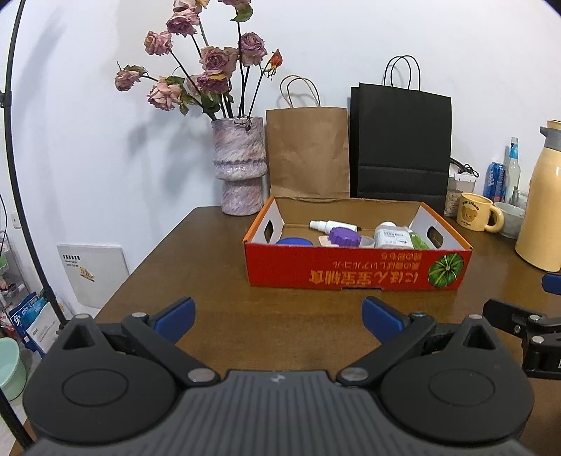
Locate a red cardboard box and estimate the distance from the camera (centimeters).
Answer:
(358, 268), 33.2 centimeters

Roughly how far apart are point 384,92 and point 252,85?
33.7 centimetres

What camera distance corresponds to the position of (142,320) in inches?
3.61

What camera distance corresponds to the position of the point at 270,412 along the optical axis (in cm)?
4.6

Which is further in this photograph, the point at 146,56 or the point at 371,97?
the point at 146,56

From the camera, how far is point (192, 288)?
369 millimetres

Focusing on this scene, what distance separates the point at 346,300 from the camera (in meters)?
0.333

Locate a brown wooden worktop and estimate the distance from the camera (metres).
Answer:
[217, 253], 0.468 metres

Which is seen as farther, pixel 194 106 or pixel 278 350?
pixel 194 106

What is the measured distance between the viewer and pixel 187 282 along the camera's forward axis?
38.2 centimetres

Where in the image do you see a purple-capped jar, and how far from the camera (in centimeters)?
[344,237], 39.9 centimeters

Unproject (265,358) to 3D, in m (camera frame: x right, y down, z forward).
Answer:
(-0.014, 0.129, 0.250)

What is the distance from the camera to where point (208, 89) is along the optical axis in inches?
18.05

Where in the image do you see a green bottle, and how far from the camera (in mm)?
(419, 241), 421 mm

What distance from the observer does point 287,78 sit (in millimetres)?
599

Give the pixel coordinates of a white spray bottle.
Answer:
[331, 225]

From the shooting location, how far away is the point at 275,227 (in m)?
0.497

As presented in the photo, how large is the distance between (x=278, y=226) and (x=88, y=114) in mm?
768

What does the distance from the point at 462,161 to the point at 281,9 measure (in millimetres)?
697

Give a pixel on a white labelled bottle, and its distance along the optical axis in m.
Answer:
(391,238), 0.401 m

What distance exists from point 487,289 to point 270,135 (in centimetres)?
58.7

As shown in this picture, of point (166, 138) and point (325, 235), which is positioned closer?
point (325, 235)

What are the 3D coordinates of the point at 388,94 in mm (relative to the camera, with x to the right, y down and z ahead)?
(254, -325, 507)
